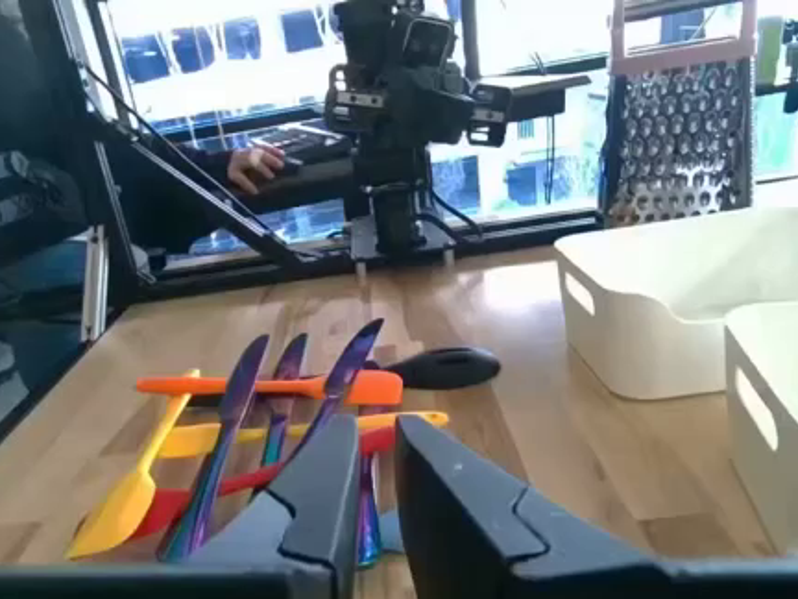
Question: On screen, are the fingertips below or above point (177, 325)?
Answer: Below.

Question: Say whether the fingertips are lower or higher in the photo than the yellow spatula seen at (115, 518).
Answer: Higher.

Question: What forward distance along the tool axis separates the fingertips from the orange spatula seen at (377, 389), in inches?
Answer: 10.5in.

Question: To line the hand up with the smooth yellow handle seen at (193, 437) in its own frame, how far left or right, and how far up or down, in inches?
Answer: 3.9in to the left, 5.8in down.

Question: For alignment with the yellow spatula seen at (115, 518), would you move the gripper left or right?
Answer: Left.

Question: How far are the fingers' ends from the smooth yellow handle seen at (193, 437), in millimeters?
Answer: 305mm.

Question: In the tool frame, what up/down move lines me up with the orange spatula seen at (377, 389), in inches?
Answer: 4.8in down.

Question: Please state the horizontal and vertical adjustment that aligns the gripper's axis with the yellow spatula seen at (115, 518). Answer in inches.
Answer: 4.8in to the left, 5.8in down.

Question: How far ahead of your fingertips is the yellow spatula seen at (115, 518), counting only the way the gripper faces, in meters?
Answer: 0.164m.

